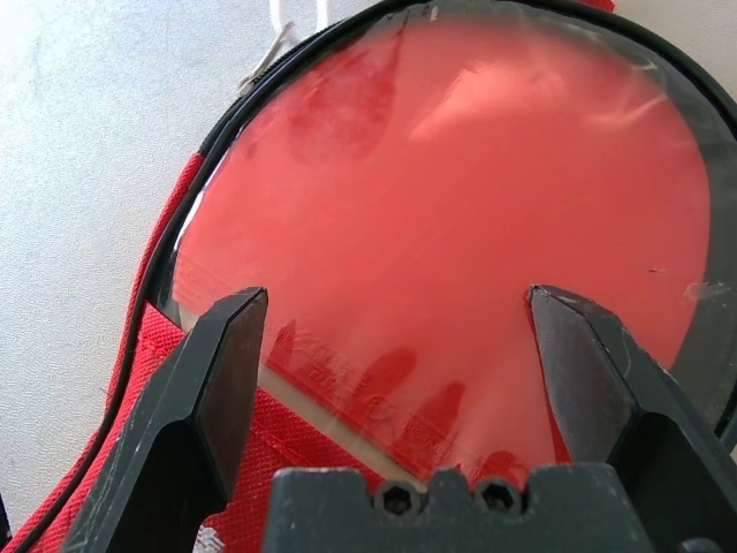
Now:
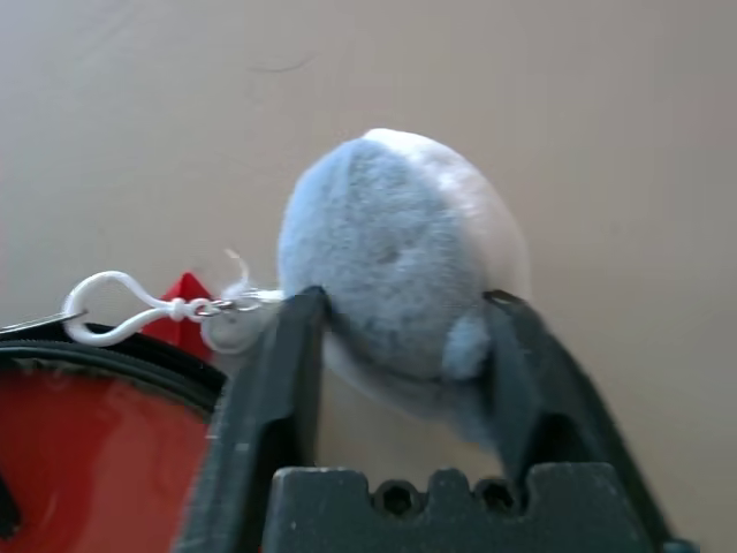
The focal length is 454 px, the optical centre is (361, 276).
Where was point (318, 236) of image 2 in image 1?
out of view
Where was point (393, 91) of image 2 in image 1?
out of view
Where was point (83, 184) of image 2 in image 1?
out of view
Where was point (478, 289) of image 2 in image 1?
moved
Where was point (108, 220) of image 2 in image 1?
out of view
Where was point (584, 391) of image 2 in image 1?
on the gripper
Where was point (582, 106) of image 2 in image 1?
out of view
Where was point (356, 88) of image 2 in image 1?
out of view
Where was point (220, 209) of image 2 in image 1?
out of view
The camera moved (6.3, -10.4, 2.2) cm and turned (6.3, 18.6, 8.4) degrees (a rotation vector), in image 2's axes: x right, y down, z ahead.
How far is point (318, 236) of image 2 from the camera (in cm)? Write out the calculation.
Match in image 1: out of view, so can't triangulate
Estimated depth: about 12.6 cm
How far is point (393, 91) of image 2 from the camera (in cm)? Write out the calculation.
Match in image 1: out of view, so can't triangulate
Estimated depth: about 23.2 cm
